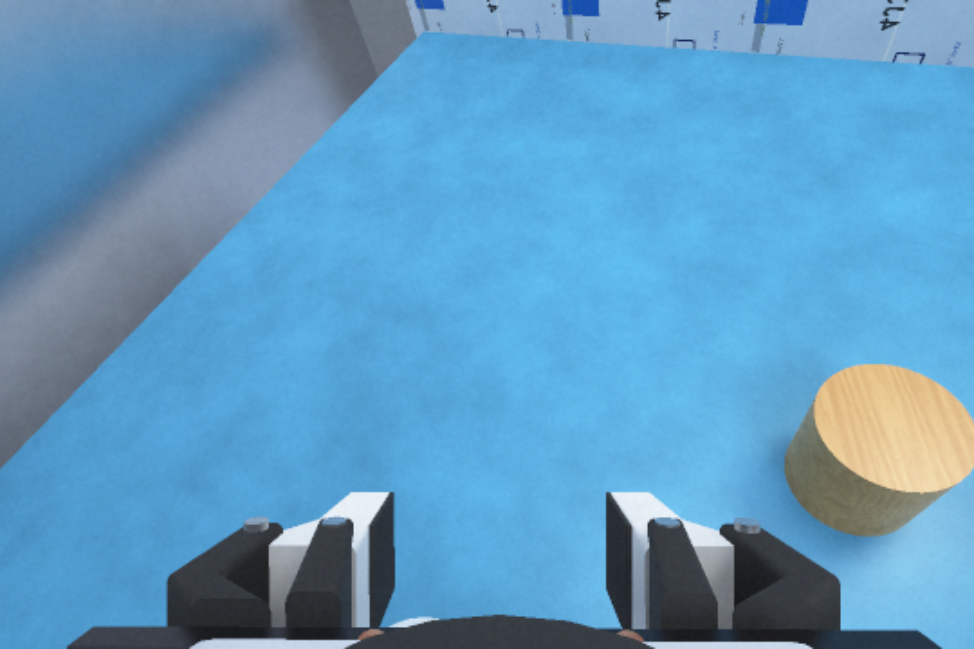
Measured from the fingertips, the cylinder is 193 mm away.
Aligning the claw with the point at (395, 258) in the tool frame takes 84 mm to the left and 105 mm up.
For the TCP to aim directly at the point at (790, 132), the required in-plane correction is 235 mm to the right and 206 mm up.
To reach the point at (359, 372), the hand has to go left.
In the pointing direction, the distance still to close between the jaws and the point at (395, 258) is 319 mm.
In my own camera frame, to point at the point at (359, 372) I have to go up.
